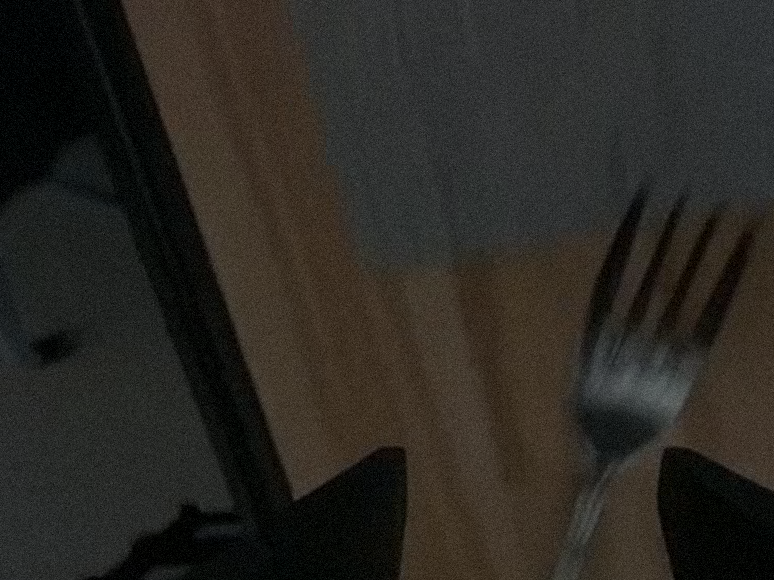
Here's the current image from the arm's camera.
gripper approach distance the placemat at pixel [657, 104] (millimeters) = 57
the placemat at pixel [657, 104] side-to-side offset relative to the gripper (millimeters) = right: 25
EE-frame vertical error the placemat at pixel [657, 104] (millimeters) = up: 60
